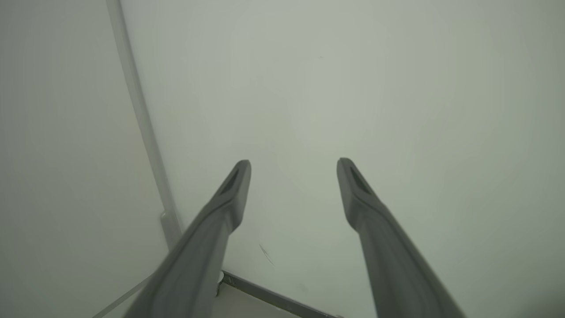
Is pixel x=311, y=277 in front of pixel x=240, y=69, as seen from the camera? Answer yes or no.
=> no
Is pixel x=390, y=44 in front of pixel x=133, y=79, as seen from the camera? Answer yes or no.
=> yes
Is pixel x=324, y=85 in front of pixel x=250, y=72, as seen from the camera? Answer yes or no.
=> yes
